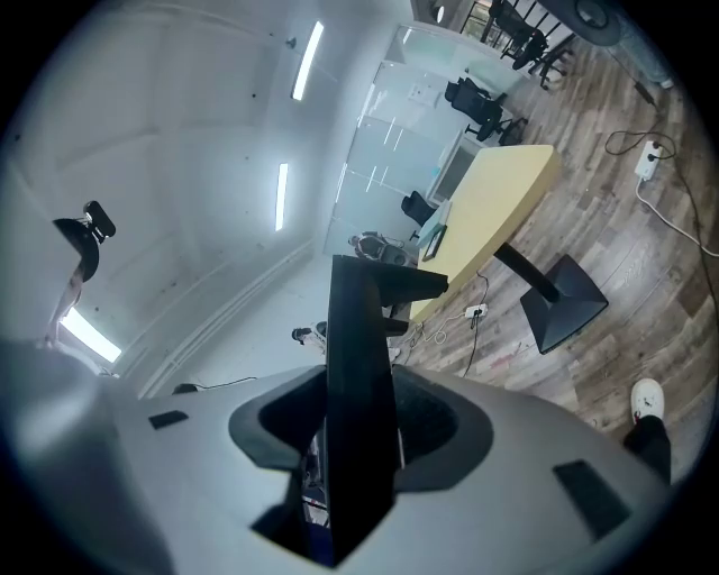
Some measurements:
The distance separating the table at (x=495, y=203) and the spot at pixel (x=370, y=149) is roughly 3.15 metres.
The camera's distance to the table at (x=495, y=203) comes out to 0.33 metres.
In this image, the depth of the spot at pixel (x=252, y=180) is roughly 2.49 metres.
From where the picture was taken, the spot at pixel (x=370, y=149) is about 2.58 metres away.
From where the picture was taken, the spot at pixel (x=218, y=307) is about 2.69 metres away.
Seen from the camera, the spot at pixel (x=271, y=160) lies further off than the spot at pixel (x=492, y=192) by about 2.11 metres.
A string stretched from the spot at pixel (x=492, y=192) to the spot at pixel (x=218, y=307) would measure 3.91 metres.
